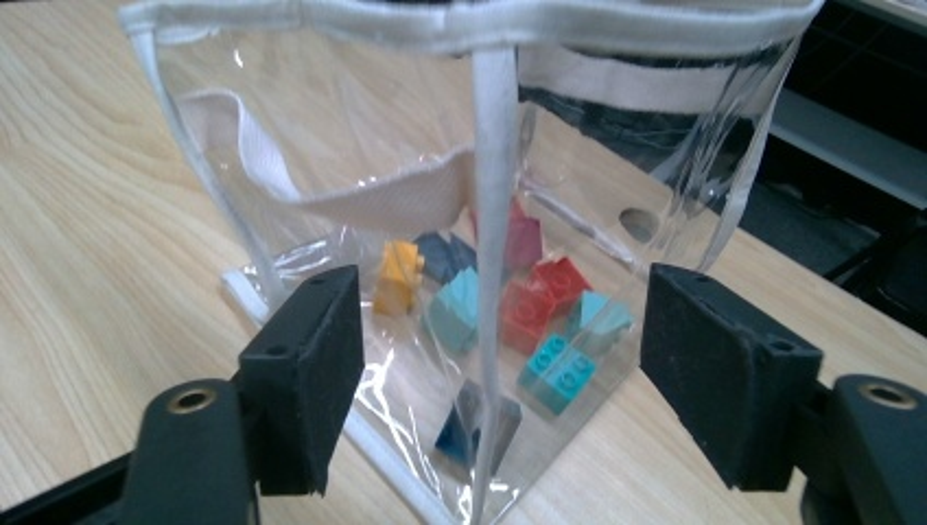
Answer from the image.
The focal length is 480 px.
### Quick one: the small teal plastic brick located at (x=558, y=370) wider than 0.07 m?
No

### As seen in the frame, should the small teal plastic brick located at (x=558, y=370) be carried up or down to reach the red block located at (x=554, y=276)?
Up

